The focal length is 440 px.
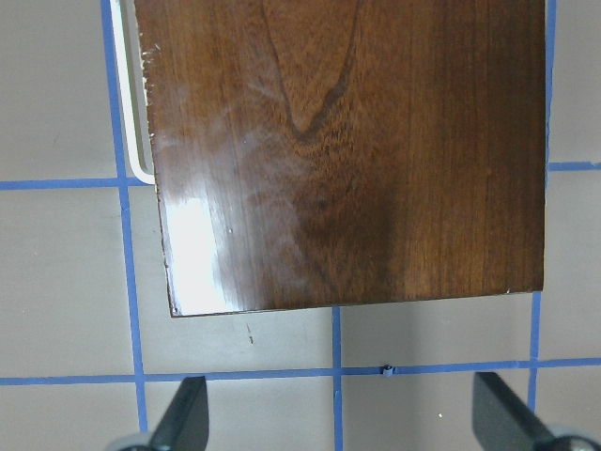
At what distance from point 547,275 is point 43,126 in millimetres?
601

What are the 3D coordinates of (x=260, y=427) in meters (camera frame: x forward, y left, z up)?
(0.535, 0.052, -0.247)

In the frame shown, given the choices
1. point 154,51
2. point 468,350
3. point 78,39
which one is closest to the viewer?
point 154,51

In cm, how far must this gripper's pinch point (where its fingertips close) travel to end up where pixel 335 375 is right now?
38.5

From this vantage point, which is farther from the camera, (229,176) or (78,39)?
(78,39)

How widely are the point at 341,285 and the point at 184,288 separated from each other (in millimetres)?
104

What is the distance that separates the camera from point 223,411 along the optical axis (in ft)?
1.74

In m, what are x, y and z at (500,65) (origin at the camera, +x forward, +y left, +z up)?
(0.273, -0.124, 0.102)

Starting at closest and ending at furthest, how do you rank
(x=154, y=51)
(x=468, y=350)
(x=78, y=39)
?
(x=154, y=51) < (x=78, y=39) < (x=468, y=350)

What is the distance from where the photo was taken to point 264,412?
1.745ft

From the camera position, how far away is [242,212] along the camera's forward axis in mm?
283

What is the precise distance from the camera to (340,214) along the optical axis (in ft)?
0.93

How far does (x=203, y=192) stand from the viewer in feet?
0.92

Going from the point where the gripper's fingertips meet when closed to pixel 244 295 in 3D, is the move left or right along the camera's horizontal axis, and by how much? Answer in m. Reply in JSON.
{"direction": "left", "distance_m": 0.051}

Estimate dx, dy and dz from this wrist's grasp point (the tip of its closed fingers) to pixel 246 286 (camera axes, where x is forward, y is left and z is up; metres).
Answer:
(0.129, 0.050, 0.018)

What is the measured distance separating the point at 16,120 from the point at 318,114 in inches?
15.26

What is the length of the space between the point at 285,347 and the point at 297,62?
0.35m

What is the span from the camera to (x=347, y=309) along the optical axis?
20.29 inches

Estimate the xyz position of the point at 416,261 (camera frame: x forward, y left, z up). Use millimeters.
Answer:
(289, -75, -23)

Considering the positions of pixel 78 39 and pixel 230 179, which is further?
pixel 78 39

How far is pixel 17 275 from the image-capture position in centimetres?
50.3

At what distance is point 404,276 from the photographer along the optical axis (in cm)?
29.1

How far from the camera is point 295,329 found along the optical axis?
1.695ft

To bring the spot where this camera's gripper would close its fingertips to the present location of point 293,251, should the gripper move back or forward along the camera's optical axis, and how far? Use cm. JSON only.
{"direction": "forward", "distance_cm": 12.7}

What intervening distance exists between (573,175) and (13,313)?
0.67m

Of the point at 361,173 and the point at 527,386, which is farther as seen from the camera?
the point at 527,386

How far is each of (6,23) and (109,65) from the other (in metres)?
0.12
